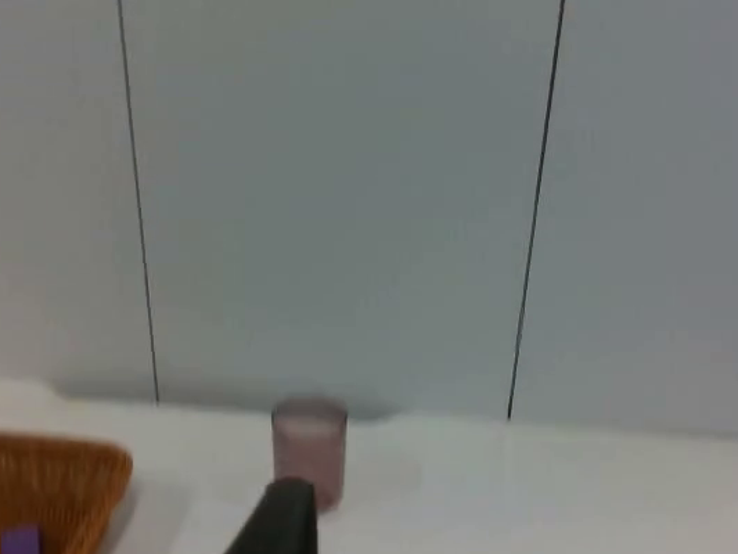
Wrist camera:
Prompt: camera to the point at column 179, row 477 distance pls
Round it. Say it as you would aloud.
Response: eighty-three centimetres

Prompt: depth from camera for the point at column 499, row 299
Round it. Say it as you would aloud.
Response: eighty-seven centimetres

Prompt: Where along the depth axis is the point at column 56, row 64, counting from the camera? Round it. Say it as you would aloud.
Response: eighty-two centimetres

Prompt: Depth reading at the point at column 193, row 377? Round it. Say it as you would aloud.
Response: ninety-six centimetres

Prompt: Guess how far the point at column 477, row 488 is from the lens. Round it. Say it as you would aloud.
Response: eighty-three centimetres

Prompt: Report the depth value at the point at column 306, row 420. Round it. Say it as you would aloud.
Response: seventy-nine centimetres

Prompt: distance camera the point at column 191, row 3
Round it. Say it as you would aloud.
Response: seventy-eight centimetres

